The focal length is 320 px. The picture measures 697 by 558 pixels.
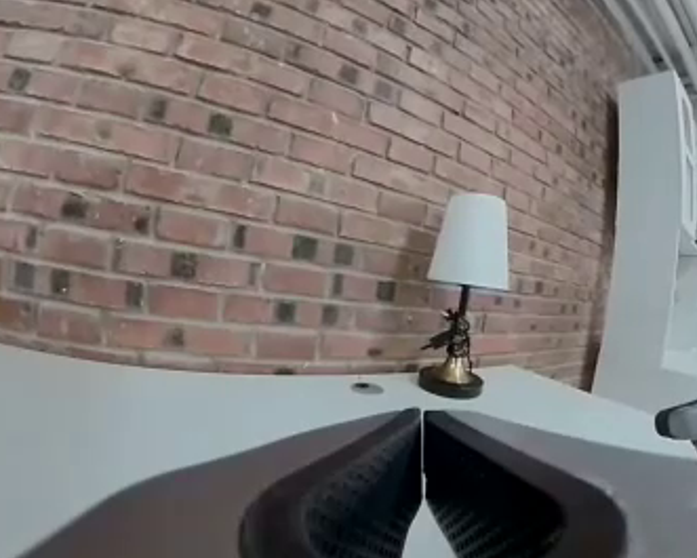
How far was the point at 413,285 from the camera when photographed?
0.67 meters

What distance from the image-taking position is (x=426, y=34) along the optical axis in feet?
1.98

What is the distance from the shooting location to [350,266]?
0.61m

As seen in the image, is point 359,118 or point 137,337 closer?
point 137,337

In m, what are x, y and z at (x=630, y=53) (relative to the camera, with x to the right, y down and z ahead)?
(1.533, -1.289, 1.090)

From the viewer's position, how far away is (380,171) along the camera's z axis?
607 millimetres

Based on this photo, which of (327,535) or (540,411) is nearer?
(327,535)

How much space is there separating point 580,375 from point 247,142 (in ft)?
4.41

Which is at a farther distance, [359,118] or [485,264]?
[359,118]

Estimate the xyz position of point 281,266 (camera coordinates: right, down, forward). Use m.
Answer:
(-0.117, -0.021, 0.557)

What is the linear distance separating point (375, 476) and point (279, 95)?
0.59 m

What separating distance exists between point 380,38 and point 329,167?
0.31m

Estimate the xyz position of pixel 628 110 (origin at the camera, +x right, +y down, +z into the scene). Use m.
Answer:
(1.099, -0.684, 0.862)

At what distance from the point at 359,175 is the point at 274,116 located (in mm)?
187

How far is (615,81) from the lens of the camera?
100.2 cm

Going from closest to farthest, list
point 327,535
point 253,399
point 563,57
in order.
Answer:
point 327,535 → point 253,399 → point 563,57

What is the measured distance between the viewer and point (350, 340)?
62.3 cm

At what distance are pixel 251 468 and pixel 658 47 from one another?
2.41m

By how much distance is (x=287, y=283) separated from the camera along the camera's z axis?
0.56m

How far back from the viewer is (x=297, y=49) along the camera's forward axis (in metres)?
0.51

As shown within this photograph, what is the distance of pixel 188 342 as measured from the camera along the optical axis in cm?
51.0

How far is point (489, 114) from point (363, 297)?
57.5 centimetres

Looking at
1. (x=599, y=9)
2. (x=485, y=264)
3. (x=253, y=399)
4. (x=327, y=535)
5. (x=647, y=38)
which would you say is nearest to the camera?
(x=327, y=535)
